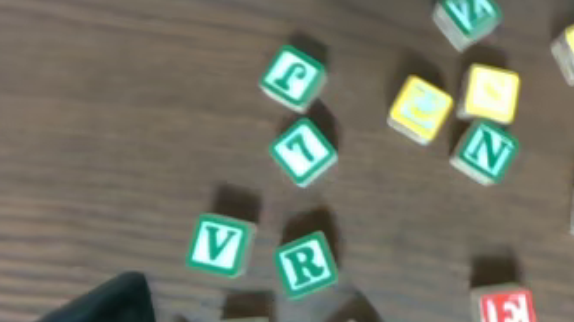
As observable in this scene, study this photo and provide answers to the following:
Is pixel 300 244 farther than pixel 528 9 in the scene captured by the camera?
No

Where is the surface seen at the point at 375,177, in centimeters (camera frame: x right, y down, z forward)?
(5.8, 1.1, 36.4)

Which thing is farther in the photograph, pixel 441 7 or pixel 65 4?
pixel 65 4

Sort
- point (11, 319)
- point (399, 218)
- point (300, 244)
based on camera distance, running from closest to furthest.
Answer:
point (300, 244) < point (399, 218) < point (11, 319)

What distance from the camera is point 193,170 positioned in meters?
0.378

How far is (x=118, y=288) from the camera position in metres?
0.096

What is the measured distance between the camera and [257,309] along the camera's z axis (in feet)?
1.198

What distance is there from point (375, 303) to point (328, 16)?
0.190 m

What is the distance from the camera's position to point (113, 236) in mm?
380

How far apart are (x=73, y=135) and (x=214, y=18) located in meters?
0.116

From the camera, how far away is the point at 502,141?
1.069ft

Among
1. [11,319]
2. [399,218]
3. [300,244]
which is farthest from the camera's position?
[11,319]

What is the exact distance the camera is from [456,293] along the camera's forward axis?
35.1 centimetres

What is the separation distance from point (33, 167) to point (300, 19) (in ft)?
0.630

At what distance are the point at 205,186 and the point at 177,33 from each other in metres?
0.103

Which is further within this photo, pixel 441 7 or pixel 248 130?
pixel 248 130

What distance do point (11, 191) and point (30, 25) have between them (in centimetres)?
10.8

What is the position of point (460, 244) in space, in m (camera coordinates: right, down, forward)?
(0.111, 0.054, 0.353)

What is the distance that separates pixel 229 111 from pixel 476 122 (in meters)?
0.159

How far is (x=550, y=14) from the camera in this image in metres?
0.359

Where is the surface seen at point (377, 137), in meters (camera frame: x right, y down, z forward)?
(0.060, -0.015, 0.366)

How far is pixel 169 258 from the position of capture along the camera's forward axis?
375 millimetres

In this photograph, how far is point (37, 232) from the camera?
1.266 feet
